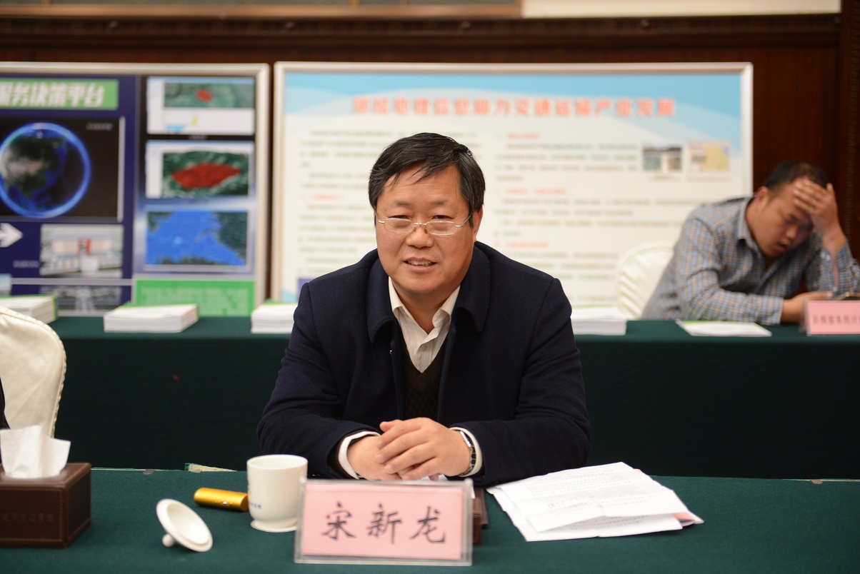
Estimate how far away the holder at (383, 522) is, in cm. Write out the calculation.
Opposite edges: (299, 521), (472, 523)
Actual size ≈ 20.1 cm
Size in pixels = √((472 - 299)² + (523 - 521)²) = 173 px
Focal length ≈ 1430 px
Distance from the camera = focal length × actual size / size in pixels = 1430 × 20.1 / 173 = 166.1 cm
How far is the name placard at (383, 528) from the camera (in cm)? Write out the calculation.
Opposite edges: (299, 522), (472, 522)
Actual size ≈ 20.2 cm
Size in pixels = 472 - 299 = 173 px
Distance from the camera = focal length × actual size / size in pixels = 1430 × 20.2 / 173 = 167.0 cm
